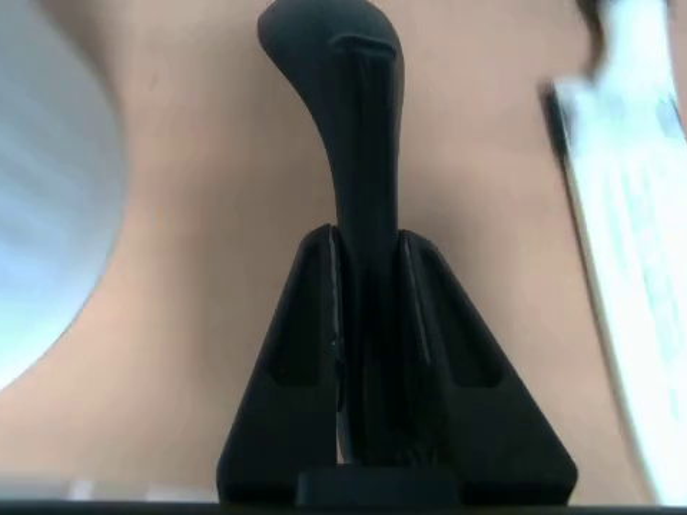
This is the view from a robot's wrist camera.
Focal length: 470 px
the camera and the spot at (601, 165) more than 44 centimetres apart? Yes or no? no
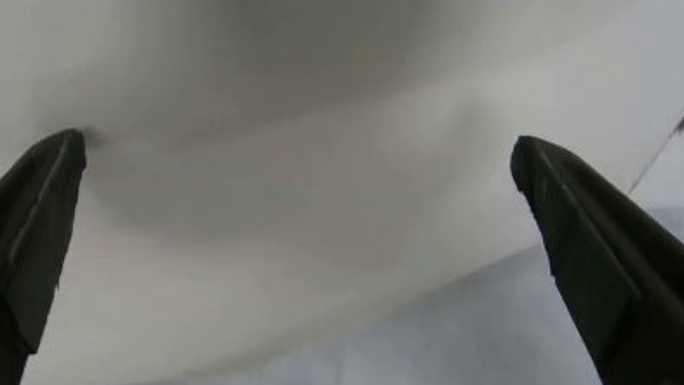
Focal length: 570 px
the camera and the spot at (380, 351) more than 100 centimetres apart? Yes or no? no
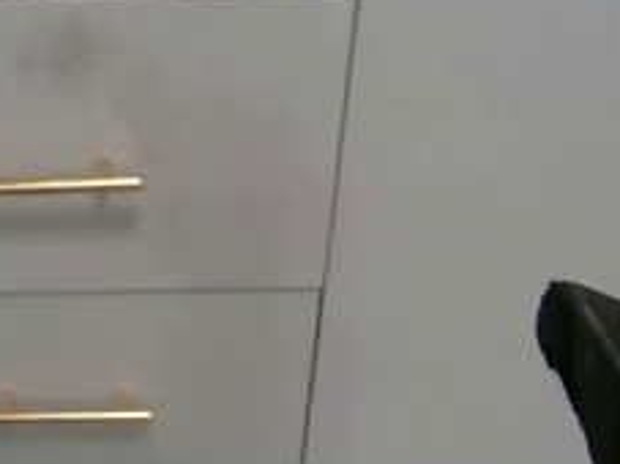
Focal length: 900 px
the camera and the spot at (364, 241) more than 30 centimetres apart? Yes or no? yes
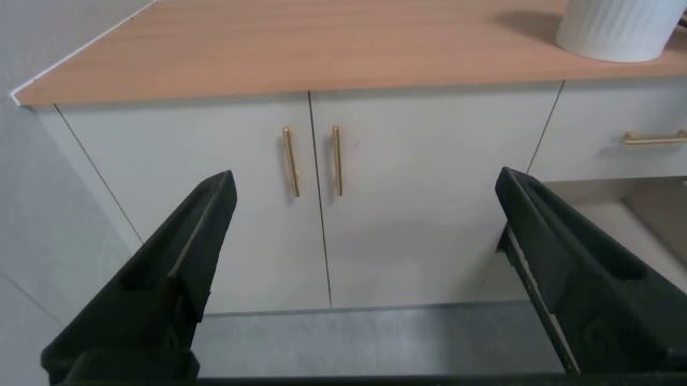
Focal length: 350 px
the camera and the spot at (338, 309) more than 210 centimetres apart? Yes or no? no
